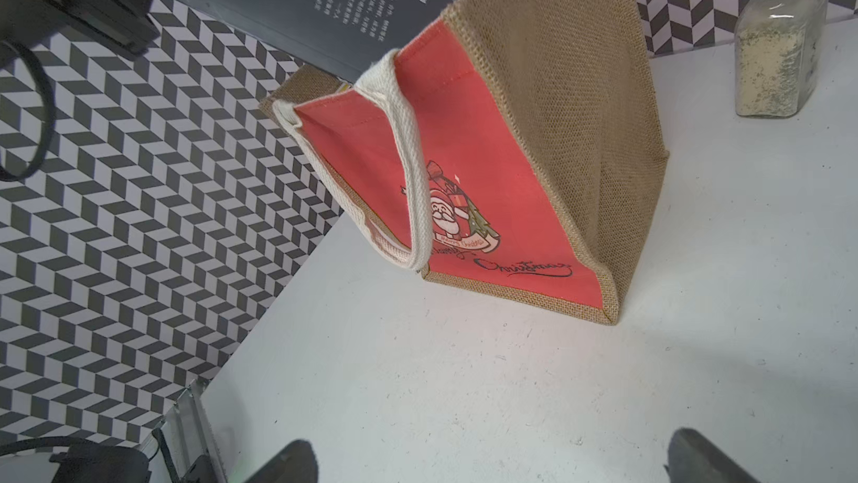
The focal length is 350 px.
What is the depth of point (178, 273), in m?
0.580
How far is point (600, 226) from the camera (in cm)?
25.9
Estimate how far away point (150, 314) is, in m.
0.566
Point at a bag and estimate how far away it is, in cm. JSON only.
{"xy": [487, 153], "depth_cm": 20.4}
